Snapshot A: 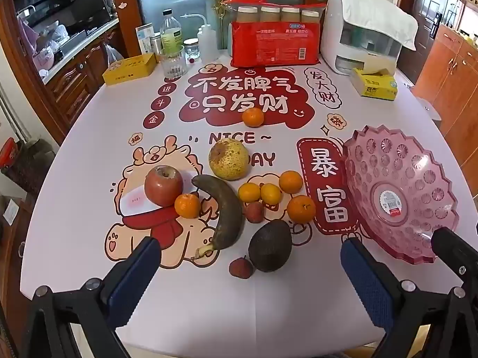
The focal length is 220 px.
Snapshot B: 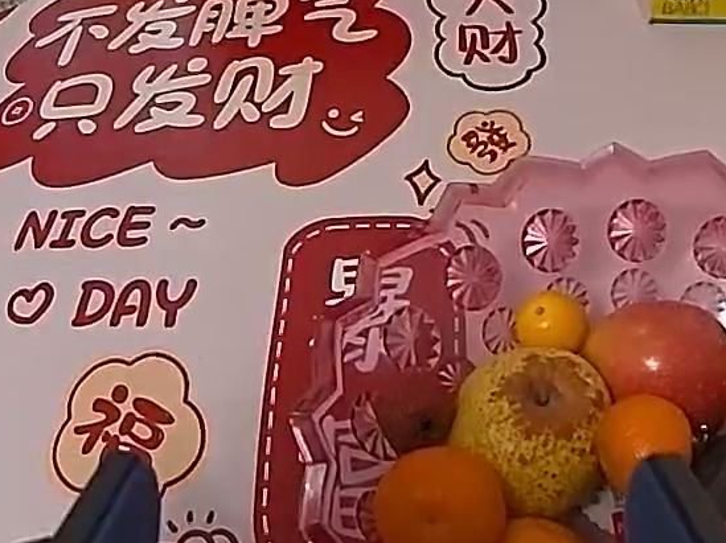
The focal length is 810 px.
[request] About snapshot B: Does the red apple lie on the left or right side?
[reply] right
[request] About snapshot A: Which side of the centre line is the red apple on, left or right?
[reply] left
